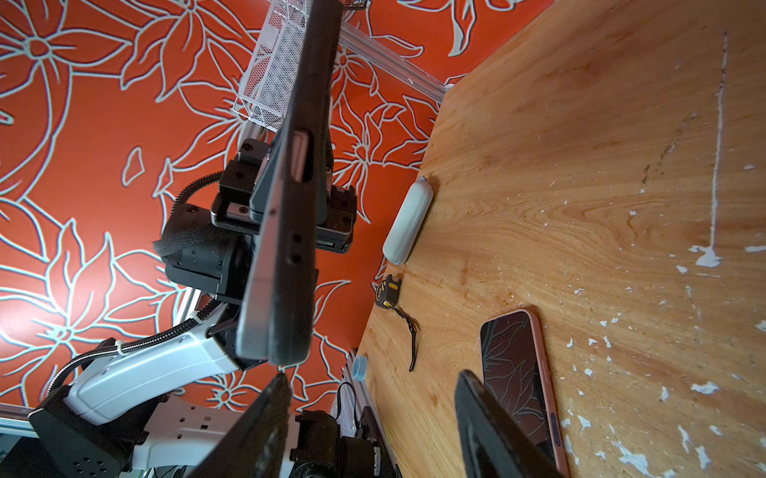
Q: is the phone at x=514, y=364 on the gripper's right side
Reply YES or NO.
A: YES
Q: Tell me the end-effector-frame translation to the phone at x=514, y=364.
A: right 13.9 cm, down 14.2 cm, forward 12.4 cm
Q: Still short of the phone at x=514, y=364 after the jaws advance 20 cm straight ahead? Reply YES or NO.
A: NO
